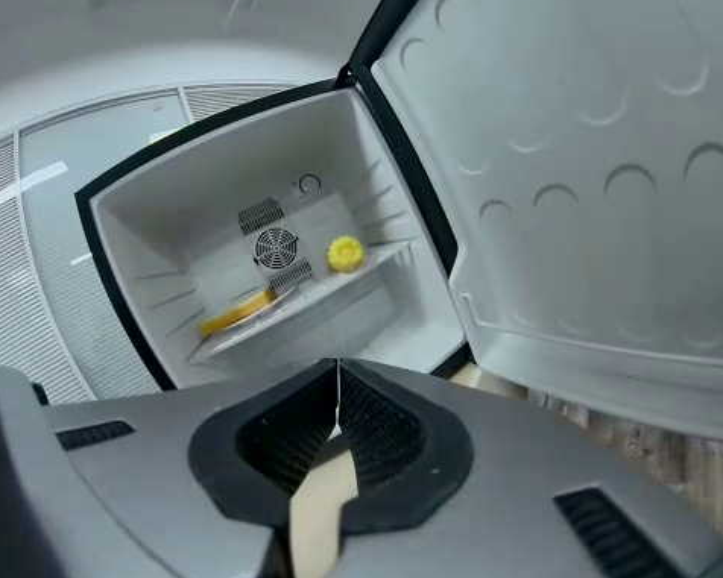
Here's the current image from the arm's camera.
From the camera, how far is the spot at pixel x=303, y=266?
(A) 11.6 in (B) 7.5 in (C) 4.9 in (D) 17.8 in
(D)

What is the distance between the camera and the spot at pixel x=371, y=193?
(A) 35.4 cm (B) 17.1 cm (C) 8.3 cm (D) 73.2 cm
(A)

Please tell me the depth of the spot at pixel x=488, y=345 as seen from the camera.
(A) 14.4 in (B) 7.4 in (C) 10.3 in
(C)

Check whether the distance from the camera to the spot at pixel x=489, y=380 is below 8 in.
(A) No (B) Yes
(A)

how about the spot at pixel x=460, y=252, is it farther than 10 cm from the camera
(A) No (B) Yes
(B)

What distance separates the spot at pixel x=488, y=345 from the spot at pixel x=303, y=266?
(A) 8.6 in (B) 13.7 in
(B)

